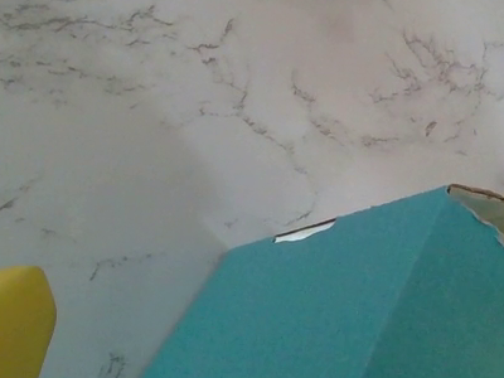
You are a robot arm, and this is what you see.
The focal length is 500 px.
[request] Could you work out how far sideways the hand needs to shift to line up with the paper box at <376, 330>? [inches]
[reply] right: 0.6
